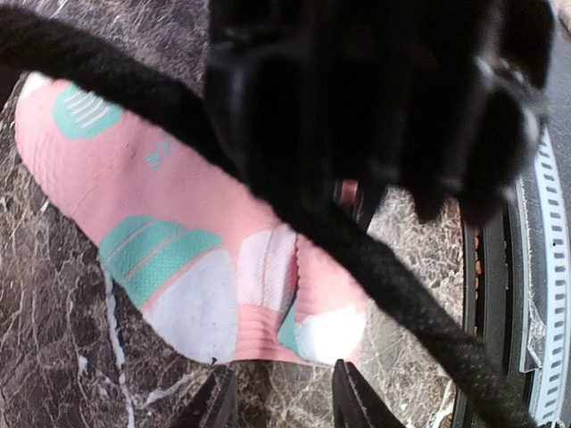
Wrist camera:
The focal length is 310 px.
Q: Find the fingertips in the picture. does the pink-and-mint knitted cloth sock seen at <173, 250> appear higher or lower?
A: higher
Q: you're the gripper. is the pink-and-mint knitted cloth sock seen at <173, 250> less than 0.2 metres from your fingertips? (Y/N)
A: Y
